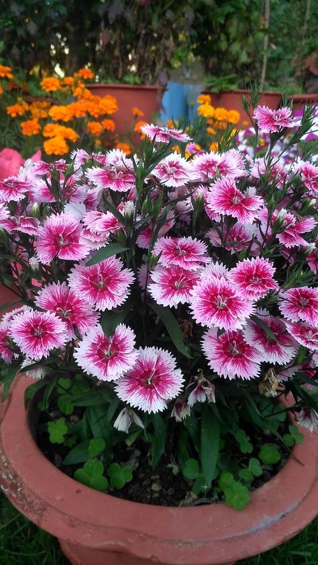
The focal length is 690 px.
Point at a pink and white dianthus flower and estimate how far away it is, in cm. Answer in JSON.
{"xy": [151, 380], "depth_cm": 40.3}
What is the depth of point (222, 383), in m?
0.456
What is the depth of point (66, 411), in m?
0.516
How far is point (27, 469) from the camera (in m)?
0.465
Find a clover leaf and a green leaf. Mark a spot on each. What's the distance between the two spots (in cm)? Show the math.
Clover leaf: at (92, 475), depth: about 47.1 cm
Green leaf: at (209, 443), depth: about 44.6 cm
Difference in the image plane: about 8.3 cm
Depth difference = 47.1 - 44.6 = 2.5 cm
Total distance = sqrt(difference in the image plane^2 + depth difference^2) = sqrt(8.3^2 + 2.5^2) = 8.7 cm
